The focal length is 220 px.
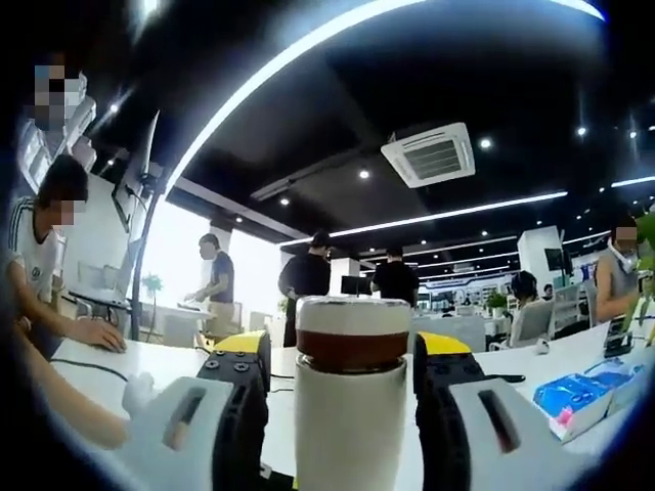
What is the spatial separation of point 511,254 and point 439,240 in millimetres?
2900

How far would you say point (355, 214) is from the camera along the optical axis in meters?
4.498

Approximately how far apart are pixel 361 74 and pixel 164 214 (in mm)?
4416

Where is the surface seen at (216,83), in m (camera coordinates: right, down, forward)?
(-1.317, -1.679, 1.600)

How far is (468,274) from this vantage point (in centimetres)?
582.8

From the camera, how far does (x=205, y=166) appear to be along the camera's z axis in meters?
3.018

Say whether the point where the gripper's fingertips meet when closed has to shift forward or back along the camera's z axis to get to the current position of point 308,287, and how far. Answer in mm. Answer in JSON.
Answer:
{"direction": "forward", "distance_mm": 1771}

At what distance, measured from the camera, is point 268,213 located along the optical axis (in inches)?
182.00

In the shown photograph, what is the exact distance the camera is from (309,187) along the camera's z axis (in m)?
3.668

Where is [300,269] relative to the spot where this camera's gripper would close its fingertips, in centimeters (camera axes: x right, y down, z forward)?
(-35.7, 22.6, 181.0)

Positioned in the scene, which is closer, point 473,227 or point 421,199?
point 421,199

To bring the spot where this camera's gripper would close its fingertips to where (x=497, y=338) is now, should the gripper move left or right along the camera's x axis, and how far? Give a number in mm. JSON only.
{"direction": "right", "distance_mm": 1621}

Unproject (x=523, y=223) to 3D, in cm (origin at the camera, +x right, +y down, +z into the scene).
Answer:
(486.1, -39.8, 412.3)

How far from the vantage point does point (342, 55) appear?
1468 millimetres

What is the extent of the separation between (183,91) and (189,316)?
8.132 feet

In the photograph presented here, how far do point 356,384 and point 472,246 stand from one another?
266.14 inches

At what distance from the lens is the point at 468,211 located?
3.715 m

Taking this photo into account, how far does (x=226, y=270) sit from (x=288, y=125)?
1.878 meters

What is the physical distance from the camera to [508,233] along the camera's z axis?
4.749 metres

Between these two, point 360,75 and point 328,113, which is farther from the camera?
point 328,113

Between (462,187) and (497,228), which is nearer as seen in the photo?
(462,187)

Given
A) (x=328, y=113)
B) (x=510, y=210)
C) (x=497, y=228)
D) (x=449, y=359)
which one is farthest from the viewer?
(x=497, y=228)

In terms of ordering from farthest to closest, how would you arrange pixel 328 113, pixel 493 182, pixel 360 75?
pixel 493 182, pixel 328 113, pixel 360 75

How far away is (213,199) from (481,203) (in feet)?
17.931

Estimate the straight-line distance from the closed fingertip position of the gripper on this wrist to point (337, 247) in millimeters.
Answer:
6201

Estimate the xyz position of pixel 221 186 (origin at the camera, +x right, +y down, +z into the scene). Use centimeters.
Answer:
(-222.4, -99.1, 360.8)

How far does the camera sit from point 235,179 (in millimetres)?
3429
